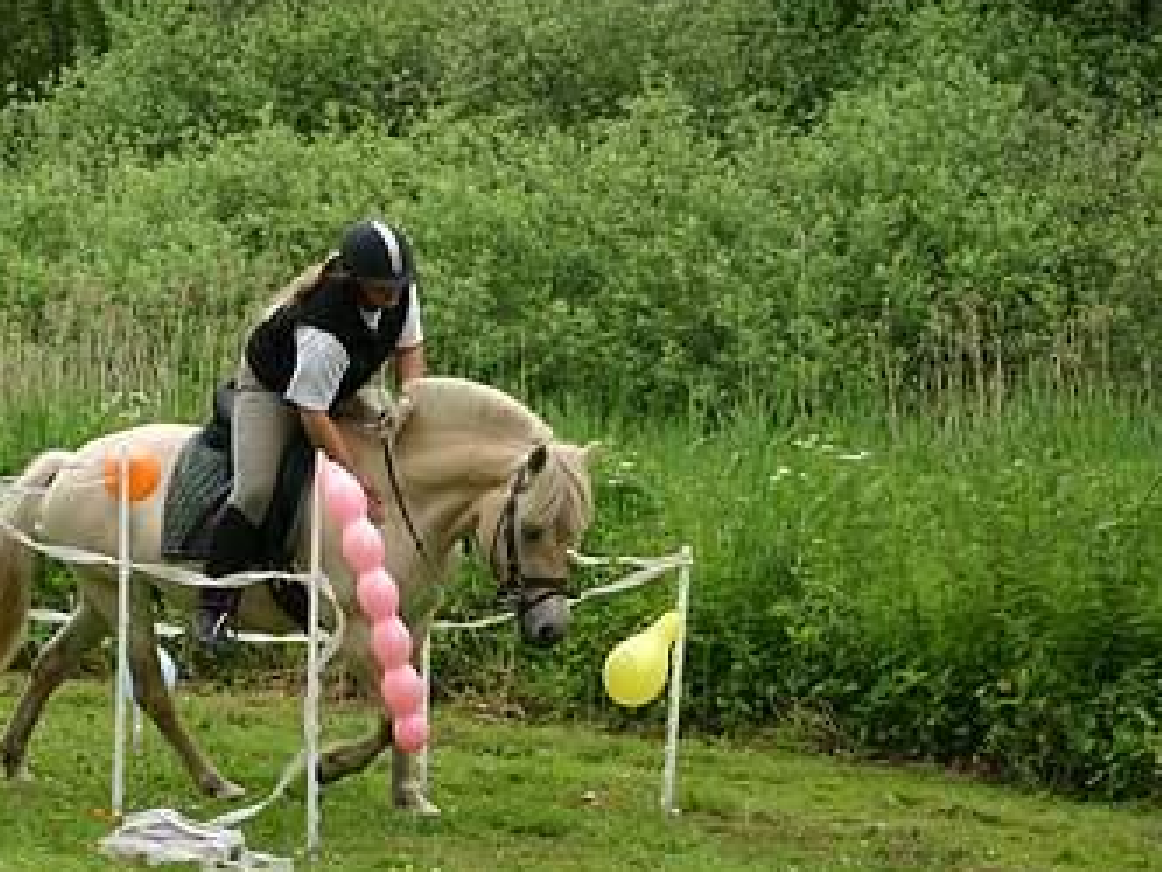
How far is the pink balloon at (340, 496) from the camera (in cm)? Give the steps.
Endpoints: (326, 459), (342, 526)
True size: about 21.7 cm
Size in the image = sqrt((342 - 326)^2 + (526 - 459)^2) = 69 px
Focal length: about 4220 px
Depth = focal length * true size / size in the image = 4220 * 21.7 / 69 = 1327.2 cm
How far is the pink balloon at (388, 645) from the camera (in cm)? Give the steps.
Endpoints: (391, 616), (391, 668)
True size: about 16.4 cm
Size in the image = 668 - 616 = 52 px
Depth = focal length * true size / size in the image = 4220 * 16.4 / 52 = 1330.9 cm
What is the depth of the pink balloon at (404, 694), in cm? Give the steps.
Endpoints: (403, 665), (403, 717)
True size: about 16.5 cm
Size in the image = 717 - 665 = 52 px
Depth = focal length * true size / size in the image = 4220 * 16.5 / 52 = 1339.0 cm
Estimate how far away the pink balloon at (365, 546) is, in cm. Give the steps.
Endpoints: (360, 517), (360, 574)
True size: about 17.7 cm
Size in the image = 574 - 517 = 57 px
Depth = focal length * true size / size in the image = 4220 * 17.7 / 57 = 1310.4 cm
